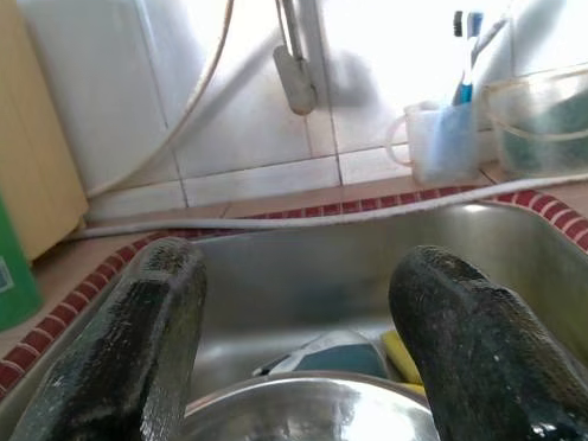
**Question:** From this vantage point, how far off is the spot at 505,243?
**Answer:** Approximately 0.439 m.

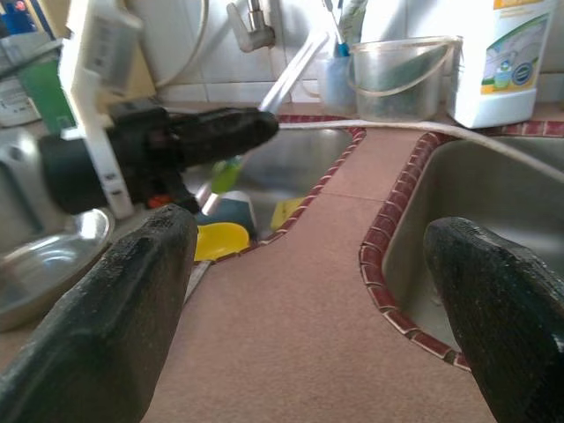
**Question:** From this vantage point, how far off is the spot at 221,39?
**Answer:** Approximately 0.612 m.

